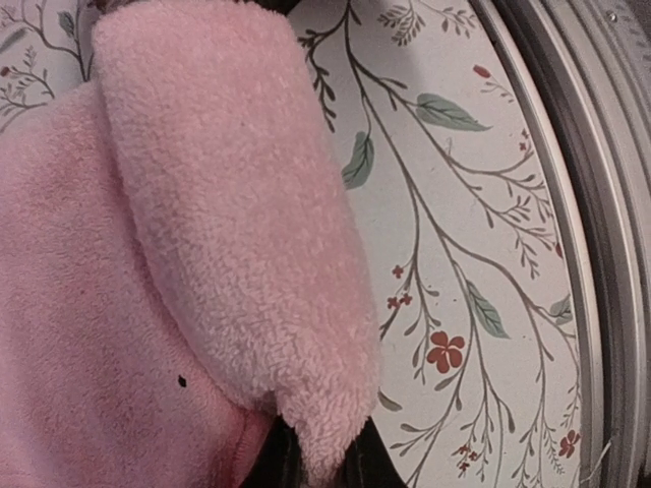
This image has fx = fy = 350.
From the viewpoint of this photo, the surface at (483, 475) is 11.4 cm away.
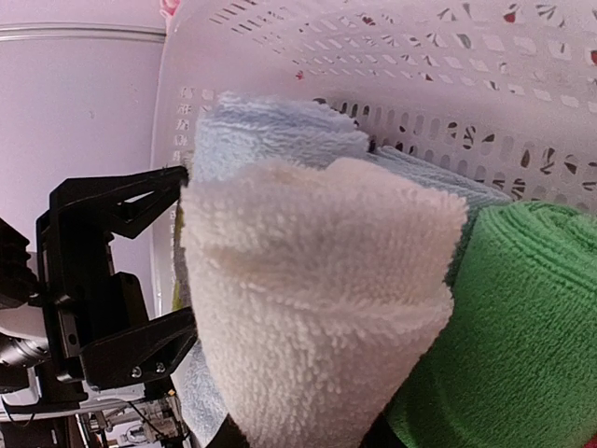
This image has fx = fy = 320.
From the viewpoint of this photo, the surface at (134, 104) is 64.1 cm away.
